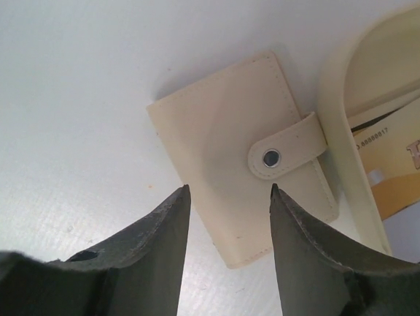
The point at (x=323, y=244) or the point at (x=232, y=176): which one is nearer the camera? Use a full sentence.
Between the point at (x=323, y=244) and the point at (x=232, y=176), the one closer to the camera is the point at (x=323, y=244).
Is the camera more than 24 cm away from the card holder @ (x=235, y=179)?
No
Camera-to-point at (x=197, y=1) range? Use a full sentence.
From where the picture was taken, the point at (x=197, y=1) is about 17.3 cm away.
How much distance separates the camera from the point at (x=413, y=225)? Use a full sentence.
Along the camera's viewing axis, the point at (x=413, y=225) is 18.3 cm out.
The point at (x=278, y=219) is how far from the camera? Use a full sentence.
Judging by eye, the point at (x=278, y=219) is 11.8 cm from the camera.
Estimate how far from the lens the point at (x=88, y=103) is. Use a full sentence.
The photo places the point at (x=88, y=103) at a depth of 18.2 cm.
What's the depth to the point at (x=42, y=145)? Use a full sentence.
The z-distance from the camera to the point at (x=42, y=145) is 18.6 cm.
